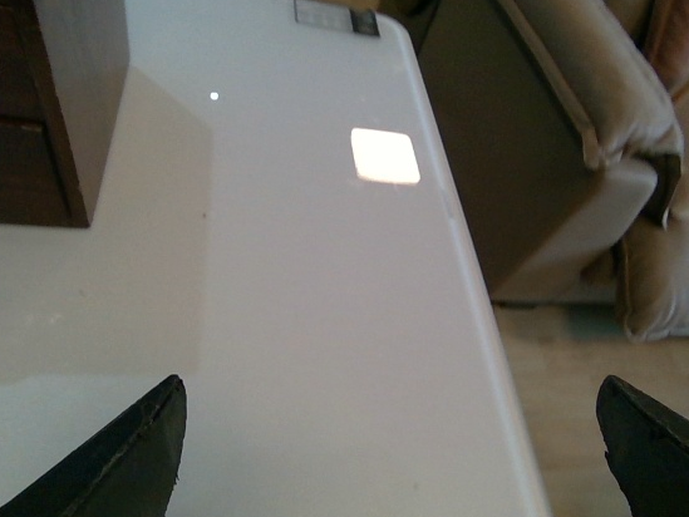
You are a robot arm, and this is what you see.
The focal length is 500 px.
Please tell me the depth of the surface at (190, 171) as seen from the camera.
approx. 52.5 cm

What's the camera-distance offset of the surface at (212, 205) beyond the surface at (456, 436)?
approx. 8.7 cm

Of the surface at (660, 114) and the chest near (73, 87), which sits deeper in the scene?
the surface at (660, 114)

